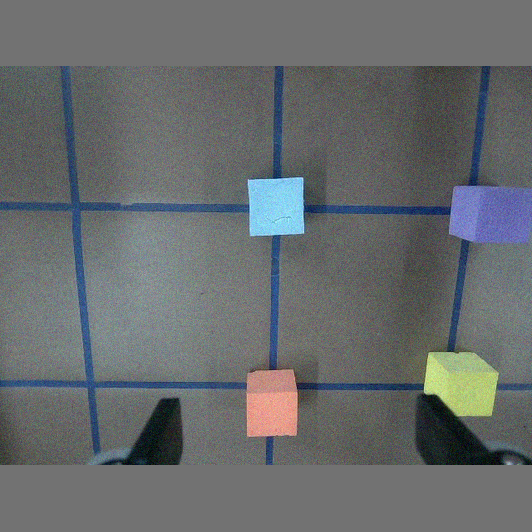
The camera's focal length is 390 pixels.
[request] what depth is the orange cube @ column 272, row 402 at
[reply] 466 millimetres, roughly.
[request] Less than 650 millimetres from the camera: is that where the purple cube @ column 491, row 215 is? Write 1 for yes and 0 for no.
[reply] 1
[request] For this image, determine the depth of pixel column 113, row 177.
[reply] The depth is 464 millimetres.
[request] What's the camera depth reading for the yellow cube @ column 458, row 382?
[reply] The depth is 462 millimetres.
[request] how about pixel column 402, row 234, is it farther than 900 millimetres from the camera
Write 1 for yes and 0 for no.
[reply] 0
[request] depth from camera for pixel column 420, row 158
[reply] The depth is 462 millimetres.
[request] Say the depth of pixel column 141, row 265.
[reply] It's 488 millimetres away.
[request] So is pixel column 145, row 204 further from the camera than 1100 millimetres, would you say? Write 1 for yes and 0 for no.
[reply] 0
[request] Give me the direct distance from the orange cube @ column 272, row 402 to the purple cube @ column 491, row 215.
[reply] Just about 325 millimetres.
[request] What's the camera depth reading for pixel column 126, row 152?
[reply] Close to 458 millimetres.
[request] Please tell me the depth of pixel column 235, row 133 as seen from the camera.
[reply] Its depth is about 454 millimetres.
